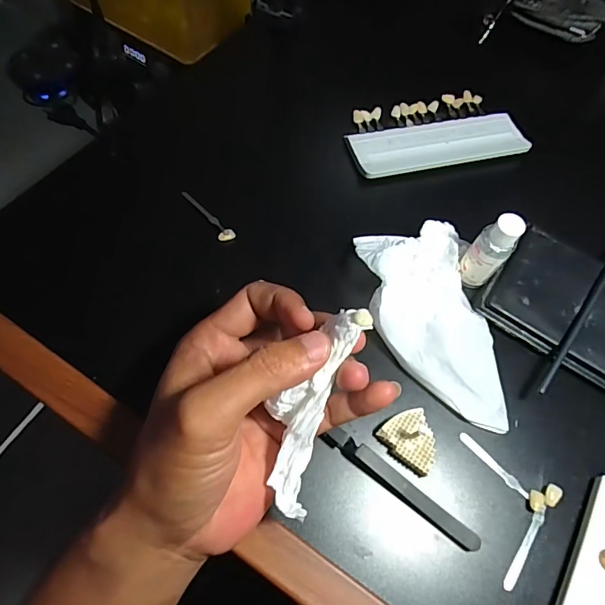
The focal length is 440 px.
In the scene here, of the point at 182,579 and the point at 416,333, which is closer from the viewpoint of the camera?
the point at 182,579

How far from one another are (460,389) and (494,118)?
25.5 cm

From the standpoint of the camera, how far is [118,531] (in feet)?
0.613

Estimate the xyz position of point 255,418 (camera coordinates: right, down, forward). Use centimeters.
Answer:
(-2.4, 6.0, 22.8)

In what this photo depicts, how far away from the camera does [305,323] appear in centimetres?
20.0

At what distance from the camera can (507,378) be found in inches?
11.16

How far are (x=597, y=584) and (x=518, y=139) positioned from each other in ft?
1.053

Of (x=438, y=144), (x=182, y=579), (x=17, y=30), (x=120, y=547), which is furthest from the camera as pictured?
(x=17, y=30)

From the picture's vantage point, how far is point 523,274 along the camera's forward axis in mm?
307

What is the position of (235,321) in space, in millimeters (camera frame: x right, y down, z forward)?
(-34, 10, 225)

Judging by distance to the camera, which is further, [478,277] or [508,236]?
[478,277]

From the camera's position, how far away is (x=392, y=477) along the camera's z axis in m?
0.246

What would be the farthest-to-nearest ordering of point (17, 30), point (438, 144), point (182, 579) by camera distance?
point (17, 30)
point (438, 144)
point (182, 579)

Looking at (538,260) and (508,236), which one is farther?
(538,260)

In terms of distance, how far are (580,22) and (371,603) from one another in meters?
0.509

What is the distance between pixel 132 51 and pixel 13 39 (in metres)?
0.249

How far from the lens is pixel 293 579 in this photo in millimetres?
222

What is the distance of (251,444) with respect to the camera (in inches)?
8.61

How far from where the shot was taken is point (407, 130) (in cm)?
37.8

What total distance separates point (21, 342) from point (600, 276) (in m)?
0.379

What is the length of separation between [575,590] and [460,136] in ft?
1.062

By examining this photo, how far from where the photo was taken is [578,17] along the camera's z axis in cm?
41.3

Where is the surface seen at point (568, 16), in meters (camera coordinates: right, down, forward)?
(0.249, -0.267, 0.414)
